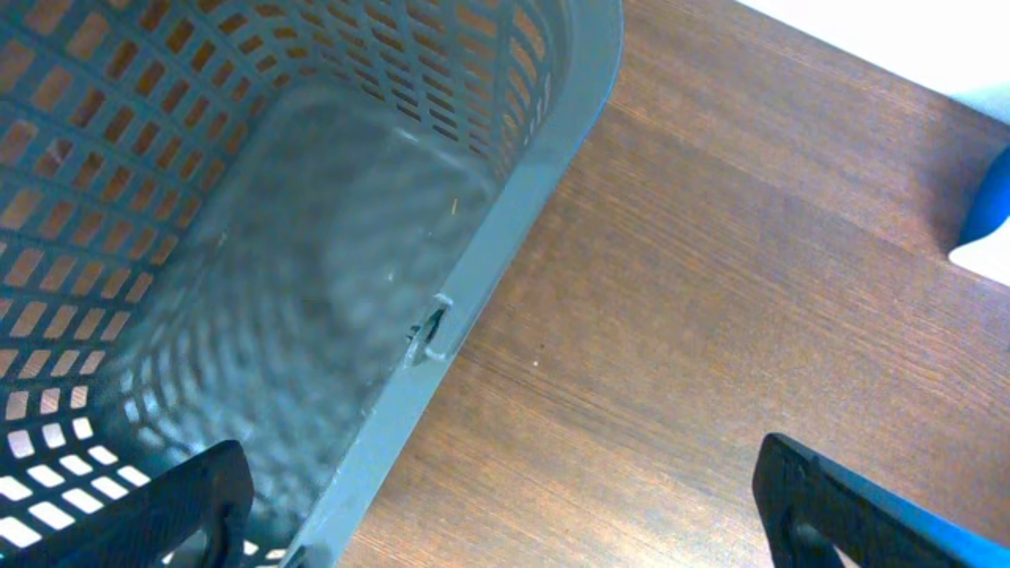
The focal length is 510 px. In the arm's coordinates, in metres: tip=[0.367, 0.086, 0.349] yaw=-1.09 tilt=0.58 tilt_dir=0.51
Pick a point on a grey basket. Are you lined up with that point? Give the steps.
Grey basket: pixel (286, 160)
Where the gripper would land: (512, 375)
Offset right in the picture ≈ -0.201 m
Offset up in the picture ≈ 0.187 m
Picture right, in the arm's axes = (cos(yaw), sin(yaw)) = (cos(-1.09), sin(-1.09)) = (0.462, -0.887)
Picture up, in the arm's axes = (-sin(yaw), cos(yaw)) = (0.887, 0.462)
Move = offset right × picture right + offset up × picture up = -0.201 × (0.462, -0.887) + 0.187 × (0.887, 0.462) = (0.073, 0.265) m
Target = tip + move = (0.367, 0.086) + (0.073, 0.265) = (0.440, 0.351) m
Distance to move = √(0.073² + 0.265²) = 0.275 m
Lined up (within 0.02 m)? 0.275 ≥ 0.02, so no
